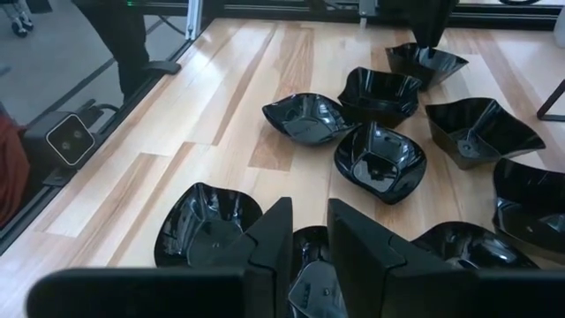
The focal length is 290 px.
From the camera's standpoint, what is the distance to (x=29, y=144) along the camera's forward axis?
26.9 cm

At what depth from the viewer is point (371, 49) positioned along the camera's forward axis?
0.498 meters

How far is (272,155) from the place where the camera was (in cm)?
32.2

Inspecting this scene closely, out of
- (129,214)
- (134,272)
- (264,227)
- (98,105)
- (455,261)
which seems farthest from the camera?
(98,105)

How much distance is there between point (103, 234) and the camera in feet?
0.827

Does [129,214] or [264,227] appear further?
[129,214]

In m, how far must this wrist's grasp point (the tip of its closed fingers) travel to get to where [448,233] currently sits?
0.175

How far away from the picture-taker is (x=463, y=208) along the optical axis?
27.5cm

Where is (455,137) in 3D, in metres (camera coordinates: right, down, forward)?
(0.208, -0.025, 0.345)

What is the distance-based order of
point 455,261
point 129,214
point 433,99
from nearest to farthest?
point 455,261
point 129,214
point 433,99

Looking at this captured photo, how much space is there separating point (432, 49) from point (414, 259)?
441 millimetres

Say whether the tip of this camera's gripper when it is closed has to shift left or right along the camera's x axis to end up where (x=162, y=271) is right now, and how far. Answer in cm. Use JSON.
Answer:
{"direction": "left", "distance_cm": 2.6}

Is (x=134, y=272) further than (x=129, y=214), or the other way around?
(x=129, y=214)

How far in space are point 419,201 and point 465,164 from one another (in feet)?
0.233

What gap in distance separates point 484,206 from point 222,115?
1.014 ft

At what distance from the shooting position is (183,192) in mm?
285

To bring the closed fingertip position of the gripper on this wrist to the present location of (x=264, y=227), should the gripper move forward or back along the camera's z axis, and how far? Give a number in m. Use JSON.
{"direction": "back", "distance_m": 0.031}

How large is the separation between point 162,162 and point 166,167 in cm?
1.0

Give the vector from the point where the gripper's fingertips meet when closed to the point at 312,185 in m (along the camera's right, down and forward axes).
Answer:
(0.018, 0.009, 0.185)

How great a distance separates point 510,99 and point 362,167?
10.89 inches

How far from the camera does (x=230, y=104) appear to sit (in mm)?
387

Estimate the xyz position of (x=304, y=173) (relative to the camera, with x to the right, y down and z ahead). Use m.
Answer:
(0.021, 0.016, 0.304)

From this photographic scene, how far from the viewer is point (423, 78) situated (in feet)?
1.283

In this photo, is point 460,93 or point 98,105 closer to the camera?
point 98,105

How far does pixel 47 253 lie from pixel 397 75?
418mm

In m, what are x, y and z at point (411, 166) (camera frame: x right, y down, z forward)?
(0.128, 0.008, 0.287)

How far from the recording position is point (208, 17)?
582 mm
